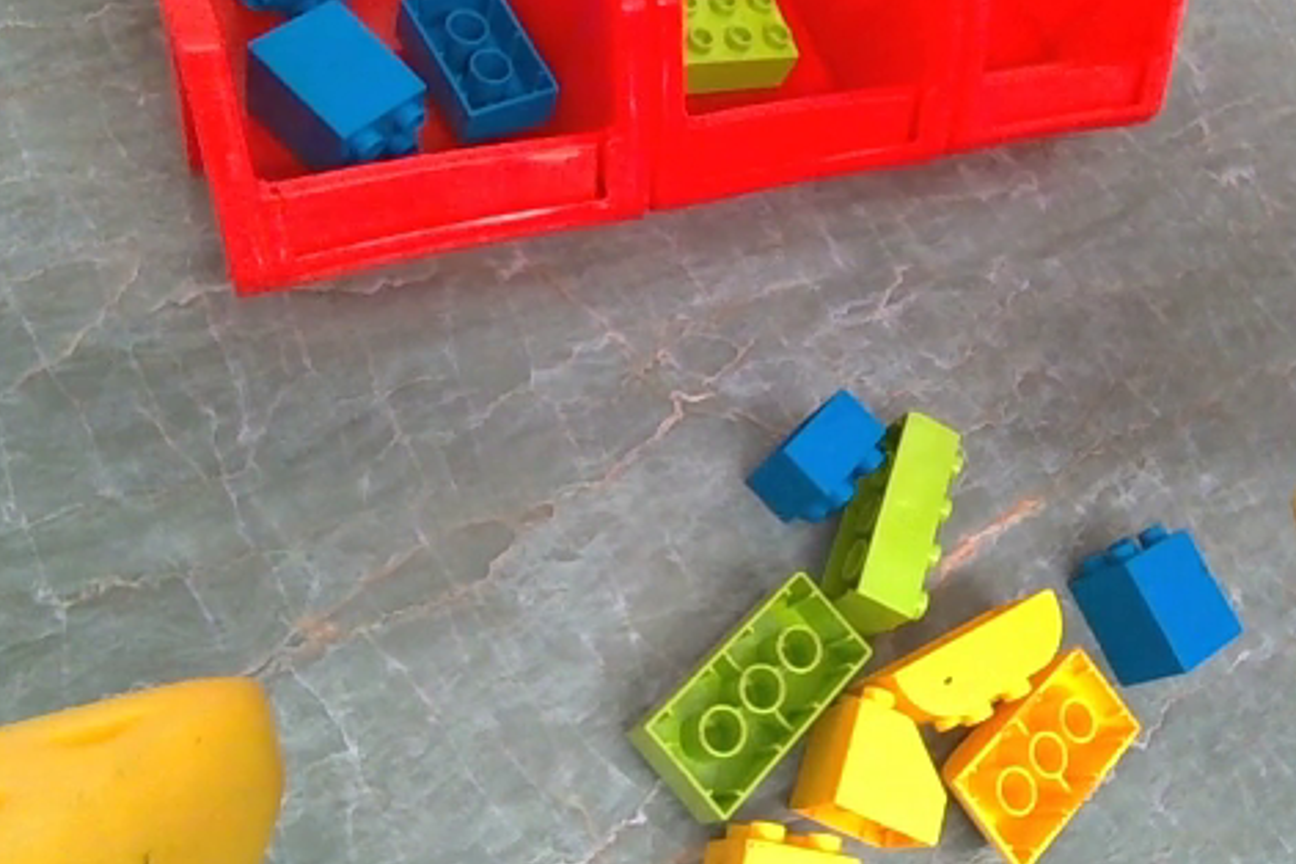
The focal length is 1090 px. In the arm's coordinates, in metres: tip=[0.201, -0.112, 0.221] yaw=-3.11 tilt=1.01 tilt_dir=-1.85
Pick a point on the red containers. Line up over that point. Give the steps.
Red containers: pixel (414, 202)
Where the gripper would land: (438, 836)
Offset right in the picture ≈ -0.034 m
Offset up in the picture ≈ 0.154 m
Picture right, in the arm's axes = (cos(yaw), sin(yaw)) = (cos(-3.11), sin(-3.11)) = (-1.000, -0.032)
Picture up, in the arm's axes = (-sin(yaw), cos(yaw)) = (0.032, -1.000)
Move = offset right · picture right + offset up · picture up = -0.034 · (-1.000, -0.032) + 0.154 · (0.032, -1.000) = (0.039, -0.153) m
Target = tip + move = (0.201, -0.112) + (0.039, -0.153) = (0.240, -0.265) m
Length of the move = √(0.039² + (-0.153)²) = 0.158 m
Lined up before moving (within 0.02 m)? 0.158 ≥ 0.02, so no
